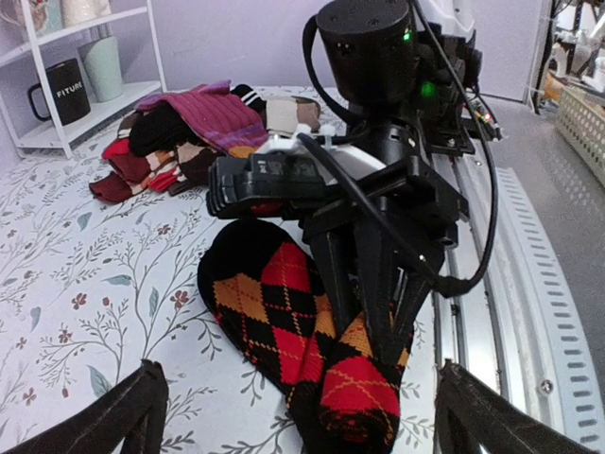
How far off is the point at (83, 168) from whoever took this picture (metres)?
0.405 metres
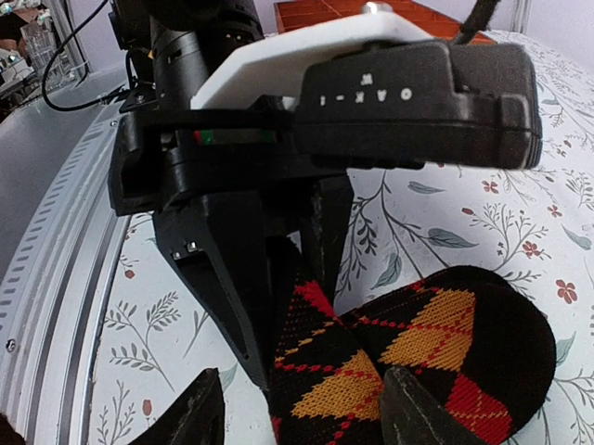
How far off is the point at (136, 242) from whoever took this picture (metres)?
0.200 metres
